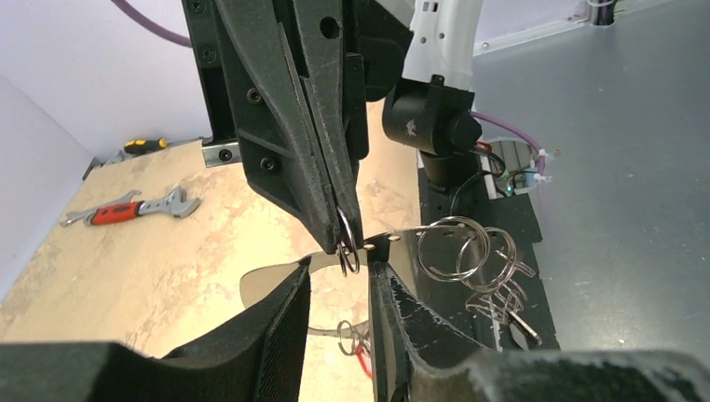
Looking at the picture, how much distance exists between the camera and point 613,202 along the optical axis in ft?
1.303

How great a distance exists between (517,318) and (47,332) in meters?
0.635

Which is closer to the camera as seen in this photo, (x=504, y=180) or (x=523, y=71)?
(x=504, y=180)

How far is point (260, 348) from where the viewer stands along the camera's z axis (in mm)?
77

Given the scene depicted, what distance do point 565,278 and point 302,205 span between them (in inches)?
12.47

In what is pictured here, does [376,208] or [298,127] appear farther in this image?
[376,208]

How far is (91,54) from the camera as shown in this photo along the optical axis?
72.6 centimetres

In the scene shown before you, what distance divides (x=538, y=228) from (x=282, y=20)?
352 millimetres

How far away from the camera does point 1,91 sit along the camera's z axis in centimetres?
76.4

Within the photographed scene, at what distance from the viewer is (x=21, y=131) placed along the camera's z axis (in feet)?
2.576

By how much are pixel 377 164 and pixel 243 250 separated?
0.219 m

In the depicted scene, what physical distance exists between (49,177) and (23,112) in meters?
0.132

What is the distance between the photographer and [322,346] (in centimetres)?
41.6

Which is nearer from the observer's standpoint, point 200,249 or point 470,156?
point 470,156

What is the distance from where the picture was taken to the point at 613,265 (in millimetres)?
358

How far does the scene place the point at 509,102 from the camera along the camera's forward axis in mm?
545

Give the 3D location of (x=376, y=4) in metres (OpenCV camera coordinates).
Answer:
(0.015, -0.132, 0.269)

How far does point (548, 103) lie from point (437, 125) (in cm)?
23.5

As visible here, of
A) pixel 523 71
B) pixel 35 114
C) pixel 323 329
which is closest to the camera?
pixel 323 329

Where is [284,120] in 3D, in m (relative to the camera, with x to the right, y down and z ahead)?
(-0.023, -0.026, 0.133)

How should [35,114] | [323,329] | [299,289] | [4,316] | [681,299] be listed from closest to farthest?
[299,289], [681,299], [323,329], [4,316], [35,114]

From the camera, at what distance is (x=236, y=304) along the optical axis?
0.492 m

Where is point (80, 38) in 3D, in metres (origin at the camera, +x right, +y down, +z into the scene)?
(-0.477, -0.282, 0.703)
